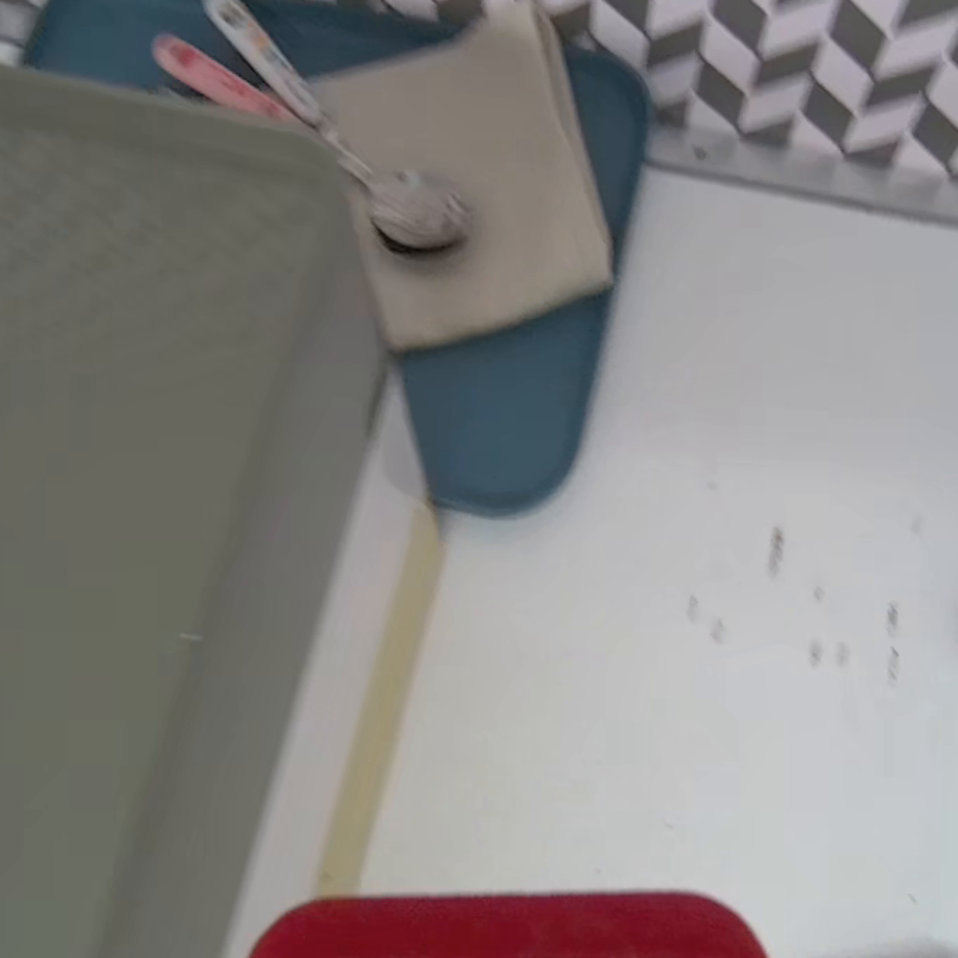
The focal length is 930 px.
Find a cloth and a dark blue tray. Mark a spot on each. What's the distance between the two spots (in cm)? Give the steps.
Cloth: pixel (460, 111), depth ≈ 42.1 cm
Dark blue tray: pixel (498, 390), depth ≈ 40.9 cm
Difference across the image ≈ 12.1 cm
Depth difference = 42.1 − 40.9 = 1.2 cm
Total distance = √(difference across the image² + depth difference²) = √(12.1² + 1.2²) = 12.2 cm
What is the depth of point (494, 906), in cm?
9.0
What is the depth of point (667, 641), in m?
0.38
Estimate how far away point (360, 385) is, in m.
0.22
